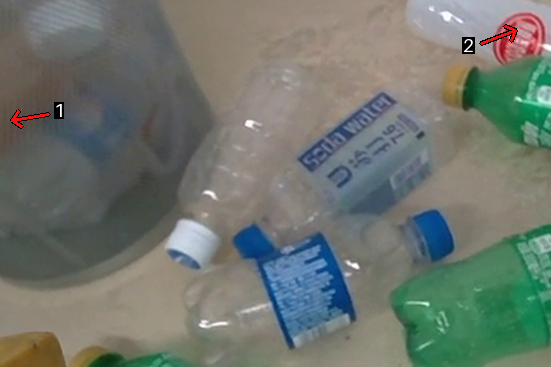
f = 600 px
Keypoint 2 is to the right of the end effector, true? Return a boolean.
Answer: True
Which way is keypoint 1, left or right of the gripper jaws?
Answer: left
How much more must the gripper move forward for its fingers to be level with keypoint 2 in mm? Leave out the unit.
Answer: 362
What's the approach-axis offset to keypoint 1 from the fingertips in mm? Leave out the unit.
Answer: 217
